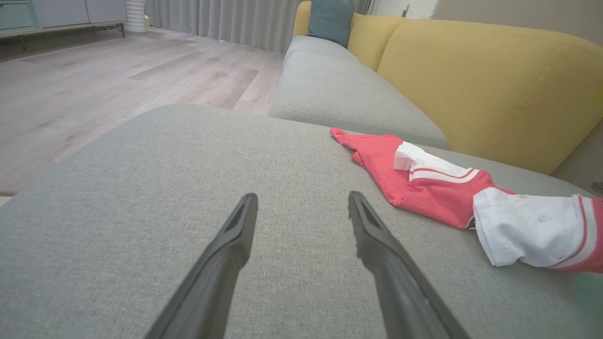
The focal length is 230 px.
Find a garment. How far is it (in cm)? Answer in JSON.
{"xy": [541, 231], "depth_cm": 22.6}
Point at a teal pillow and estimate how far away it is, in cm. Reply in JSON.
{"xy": [331, 13], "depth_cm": 235.1}
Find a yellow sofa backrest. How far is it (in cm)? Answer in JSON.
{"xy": [503, 81], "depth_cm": 60.0}
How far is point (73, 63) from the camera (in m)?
1.47
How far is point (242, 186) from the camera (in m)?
0.27
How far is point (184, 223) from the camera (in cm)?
21.5
